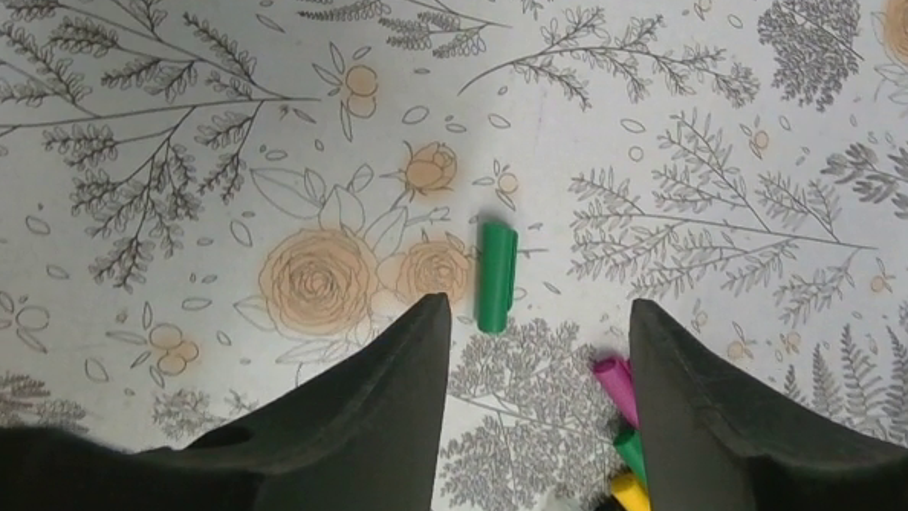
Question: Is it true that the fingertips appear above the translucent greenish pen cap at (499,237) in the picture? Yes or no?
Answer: No.

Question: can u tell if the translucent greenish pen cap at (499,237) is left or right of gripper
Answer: It's left for the translucent greenish pen cap at (499,237).

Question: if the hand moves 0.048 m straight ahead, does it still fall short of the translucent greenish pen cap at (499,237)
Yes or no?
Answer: yes

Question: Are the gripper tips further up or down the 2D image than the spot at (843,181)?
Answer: The gripper tips are further down in the 2D image.

